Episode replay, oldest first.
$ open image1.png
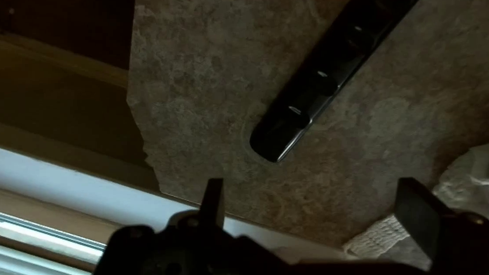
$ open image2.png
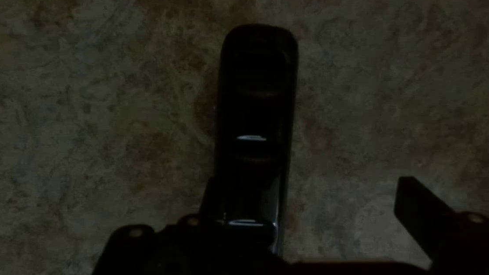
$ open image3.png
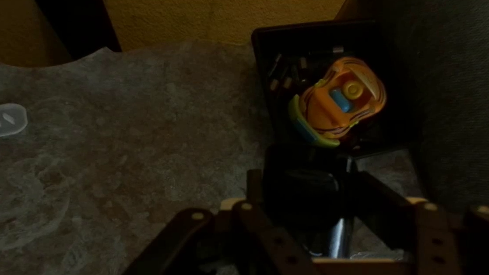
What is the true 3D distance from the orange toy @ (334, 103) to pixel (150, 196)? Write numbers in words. Nine inches.
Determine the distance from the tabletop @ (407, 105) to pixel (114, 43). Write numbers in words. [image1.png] Thirty-one inches.
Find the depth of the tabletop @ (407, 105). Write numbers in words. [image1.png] Thirteen inches.
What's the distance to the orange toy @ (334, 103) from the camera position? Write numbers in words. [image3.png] Thirteen inches.
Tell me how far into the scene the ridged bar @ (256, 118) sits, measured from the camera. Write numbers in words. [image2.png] Seven inches.
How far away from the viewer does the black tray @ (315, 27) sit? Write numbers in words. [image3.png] Fifteen inches.
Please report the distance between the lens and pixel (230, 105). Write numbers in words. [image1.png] Fourteen inches.
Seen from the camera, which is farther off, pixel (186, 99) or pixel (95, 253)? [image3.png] Pixel (186, 99).
